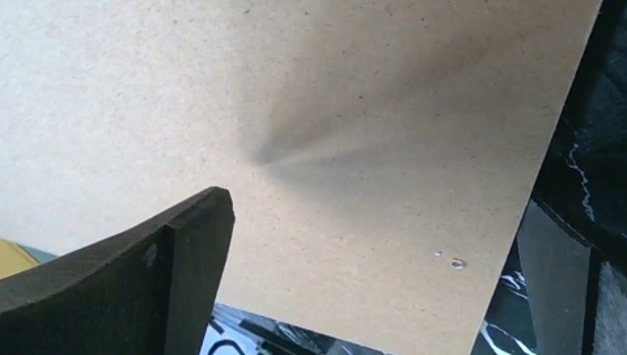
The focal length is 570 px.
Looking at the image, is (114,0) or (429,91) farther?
(114,0)

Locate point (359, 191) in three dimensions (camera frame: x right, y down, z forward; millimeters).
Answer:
(14, 4, 165)

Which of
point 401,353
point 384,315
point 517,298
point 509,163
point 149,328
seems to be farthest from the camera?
point 401,353

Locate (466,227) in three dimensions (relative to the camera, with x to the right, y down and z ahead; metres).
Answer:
(0.043, 0.014, 0.156)

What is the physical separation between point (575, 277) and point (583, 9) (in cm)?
4.8

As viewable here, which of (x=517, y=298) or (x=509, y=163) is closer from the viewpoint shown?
(x=509, y=163)

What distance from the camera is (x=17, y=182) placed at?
0.260 m

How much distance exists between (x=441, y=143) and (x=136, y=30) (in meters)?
0.083

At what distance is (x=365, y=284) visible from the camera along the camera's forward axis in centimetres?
20.7

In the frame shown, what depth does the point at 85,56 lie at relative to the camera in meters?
0.170

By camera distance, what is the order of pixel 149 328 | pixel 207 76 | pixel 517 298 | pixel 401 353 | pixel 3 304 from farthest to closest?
pixel 401 353
pixel 517 298
pixel 207 76
pixel 149 328
pixel 3 304

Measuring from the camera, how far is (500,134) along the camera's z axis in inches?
4.84

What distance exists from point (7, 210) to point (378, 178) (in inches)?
8.16

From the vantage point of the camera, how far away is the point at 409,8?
109 mm

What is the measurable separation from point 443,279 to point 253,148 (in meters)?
0.075

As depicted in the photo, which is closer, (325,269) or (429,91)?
(429,91)

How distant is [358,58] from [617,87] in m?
0.055

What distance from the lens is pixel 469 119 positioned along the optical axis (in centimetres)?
12.4

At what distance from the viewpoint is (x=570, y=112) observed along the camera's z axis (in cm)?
11.3

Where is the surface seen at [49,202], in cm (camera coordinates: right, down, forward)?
(-11.0, 1.0, 26.1)

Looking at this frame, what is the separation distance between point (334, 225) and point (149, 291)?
0.086m

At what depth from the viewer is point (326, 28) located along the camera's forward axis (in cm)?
12.2

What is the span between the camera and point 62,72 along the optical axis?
0.182 m
